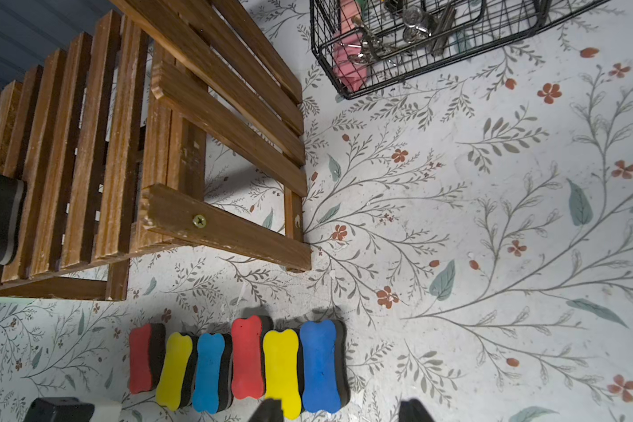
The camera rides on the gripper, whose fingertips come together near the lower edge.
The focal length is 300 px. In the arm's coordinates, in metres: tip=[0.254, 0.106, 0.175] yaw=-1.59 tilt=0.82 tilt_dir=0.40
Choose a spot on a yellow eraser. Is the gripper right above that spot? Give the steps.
Yellow eraser: pixel (281, 344)
Where the gripper would land: (426, 364)
Gap right in the image ~ -0.128 m
Gap up in the image ~ 0.013 m
Image right, in the arm's axes = (cos(yaw), sin(yaw)) = (cos(-1.59), sin(-1.59)) = (-0.019, -1.000)
Image up, in the arm's axes = (-sin(yaw), cos(yaw)) = (1.000, -0.019)
Move = gap right * image right + gap up * image up = -0.128 * (-0.019, -1.000) + 0.013 * (1.000, -0.019) = (0.015, 0.128) m
Goal = tip + move = (0.254, 0.106) + (0.015, 0.128) = (0.269, 0.234) m
Length of the move = sqrt(0.015**2 + 0.128**2) = 0.129 m
Lined up (within 0.02 m)? 0.129 >= 0.02, so no
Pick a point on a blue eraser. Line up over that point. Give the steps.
Blue eraser: pixel (212, 392)
Where the gripper would land: (426, 364)
Gap right in the image ~ -0.207 m
Gap up in the image ~ -0.032 m
Image right, in the arm's axes = (cos(yaw), sin(yaw)) = (cos(-1.59), sin(-1.59)) = (-0.019, -1.000)
Image up, in the arm's axes = (-sin(yaw), cos(yaw)) = (1.000, -0.019)
Move = gap right * image right + gap up * image up = -0.207 * (-0.019, -1.000) + (-0.032) * (1.000, -0.019) = (-0.028, 0.208) m
Goal = tip + move = (0.254, 0.106) + (-0.028, 0.208) = (0.226, 0.314) m
Length of the move = sqrt((-0.028)**2 + 0.208**2) = 0.210 m
Already lined up (within 0.02 m)? 0.210 >= 0.02, so no
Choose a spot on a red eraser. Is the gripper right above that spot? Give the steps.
Red eraser: pixel (144, 337)
Where the gripper would land: (426, 364)
Gap right in the image ~ -0.317 m
Gap up in the image ~ 0.017 m
Image right, in the arm's axes = (cos(yaw), sin(yaw)) = (cos(-1.59), sin(-1.59)) = (-0.019, -1.000)
Image up, in the arm's axes = (-sin(yaw), cos(yaw)) = (1.000, -0.019)
Move = gap right * image right + gap up * image up = -0.317 * (-0.019, -1.000) + 0.017 * (1.000, -0.019) = (0.023, 0.317) m
Goal = tip + move = (0.254, 0.106) + (0.023, 0.317) = (0.277, 0.423) m
Length of the move = sqrt(0.023**2 + 0.317**2) = 0.318 m
Lined up (within 0.02 m)? 0.318 >= 0.02, so no
